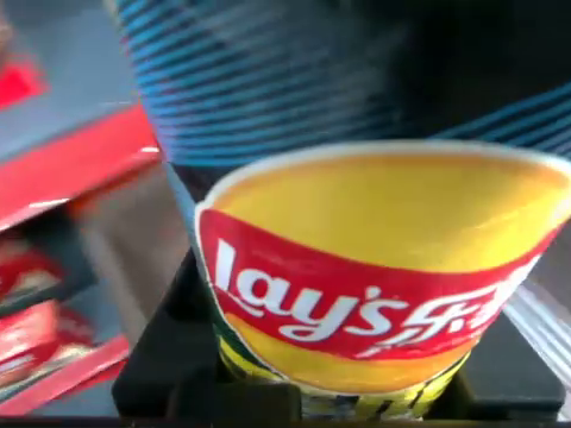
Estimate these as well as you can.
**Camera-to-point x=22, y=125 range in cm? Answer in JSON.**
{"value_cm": 29.8}

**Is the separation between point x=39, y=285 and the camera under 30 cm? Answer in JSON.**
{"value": false}

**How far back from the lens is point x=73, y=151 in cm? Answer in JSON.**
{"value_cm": 30.1}

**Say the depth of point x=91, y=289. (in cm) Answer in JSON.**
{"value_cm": 63.2}

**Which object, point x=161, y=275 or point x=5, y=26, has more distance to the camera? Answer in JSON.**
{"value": "point x=161, y=275"}

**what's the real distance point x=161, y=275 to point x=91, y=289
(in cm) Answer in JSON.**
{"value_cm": 35.1}

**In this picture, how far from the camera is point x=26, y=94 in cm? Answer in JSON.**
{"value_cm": 30.2}

